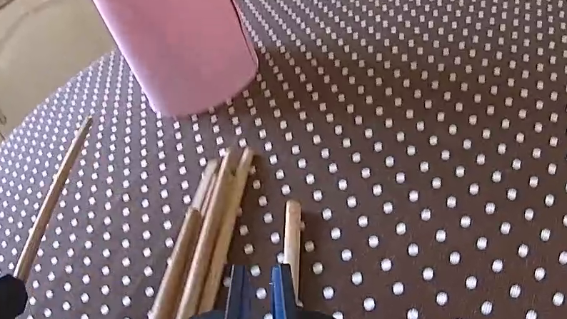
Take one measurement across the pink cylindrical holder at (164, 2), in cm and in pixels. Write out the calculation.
Real size ~ 7.6 cm
Opposite edges: (121, 51), (233, 0)
Apparent size = sqrt((233 - 121)**2 + (51 - 0)**2) = 123 px
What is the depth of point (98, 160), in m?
0.279
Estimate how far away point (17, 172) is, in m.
0.311
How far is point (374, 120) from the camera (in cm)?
21.7
